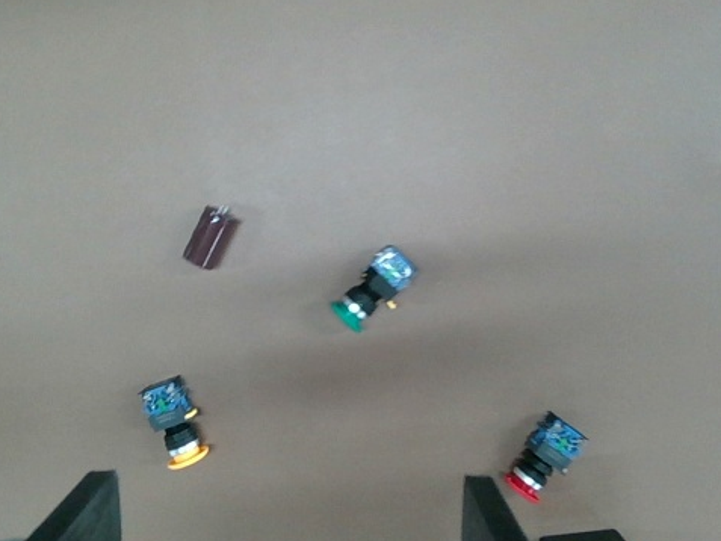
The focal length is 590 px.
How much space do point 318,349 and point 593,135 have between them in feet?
1.03

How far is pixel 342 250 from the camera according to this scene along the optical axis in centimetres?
53.2

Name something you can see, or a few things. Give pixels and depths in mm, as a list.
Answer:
- button (177, 432): 522 mm

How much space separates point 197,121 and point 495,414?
38.4cm

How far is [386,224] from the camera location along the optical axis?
0.53m

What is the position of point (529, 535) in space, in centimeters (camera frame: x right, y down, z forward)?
(16.3, 25.6, 56.7)

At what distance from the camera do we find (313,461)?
1.818 feet

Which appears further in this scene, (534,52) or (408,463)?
(408,463)

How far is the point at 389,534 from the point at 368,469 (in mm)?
69

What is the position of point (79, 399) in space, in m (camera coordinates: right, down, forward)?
(-0.268, 0.123, 0.543)

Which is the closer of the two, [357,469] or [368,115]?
[368,115]

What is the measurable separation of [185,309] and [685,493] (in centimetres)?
50.5

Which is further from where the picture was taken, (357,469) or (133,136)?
(357,469)

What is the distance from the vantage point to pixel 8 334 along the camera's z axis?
21.02 inches

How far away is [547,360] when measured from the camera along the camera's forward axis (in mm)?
548

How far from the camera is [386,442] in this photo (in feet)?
1.82

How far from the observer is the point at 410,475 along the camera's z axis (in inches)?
21.95

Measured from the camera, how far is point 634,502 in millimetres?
566
